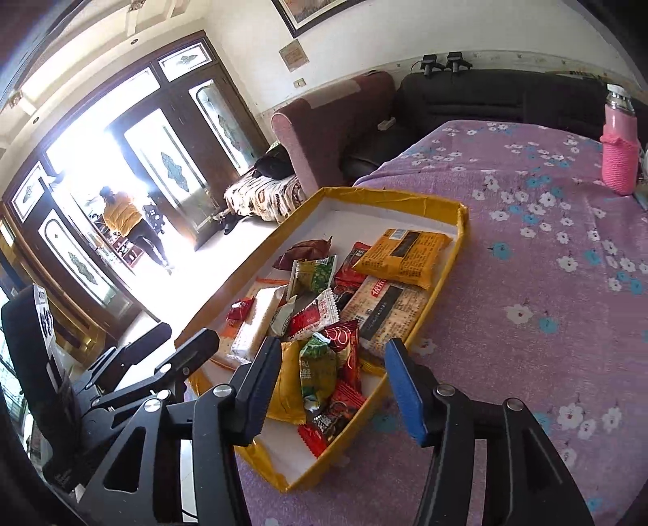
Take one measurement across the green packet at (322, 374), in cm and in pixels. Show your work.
Real size ≈ 3.0 cm
Edge pixels: (299, 376), (337, 374)
Size in pixels = sqrt((337 - 299)^2 + (376 - 374)^2) = 38 px
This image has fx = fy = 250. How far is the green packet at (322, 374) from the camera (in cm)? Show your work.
Distance from the camera = focal length * real size / size in pixels = 250 * 3.0 / 38 = 19.7 cm
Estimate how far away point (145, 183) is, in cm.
212.5
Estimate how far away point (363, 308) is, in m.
0.23
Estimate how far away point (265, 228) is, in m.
2.32
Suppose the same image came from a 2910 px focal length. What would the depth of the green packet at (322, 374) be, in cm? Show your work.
Distance from the camera = focal length * real size / size in pixels = 2910 * 3.0 / 38 = 229.7 cm
